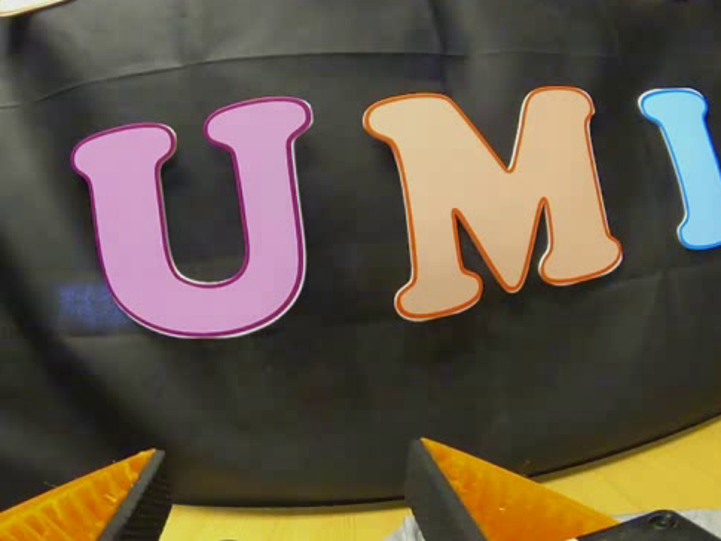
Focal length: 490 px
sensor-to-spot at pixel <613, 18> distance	62.0 centimeters
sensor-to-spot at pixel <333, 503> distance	61.7 centimeters
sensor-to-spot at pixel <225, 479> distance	60.3 centimeters
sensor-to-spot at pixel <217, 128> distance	53.7 centimeters
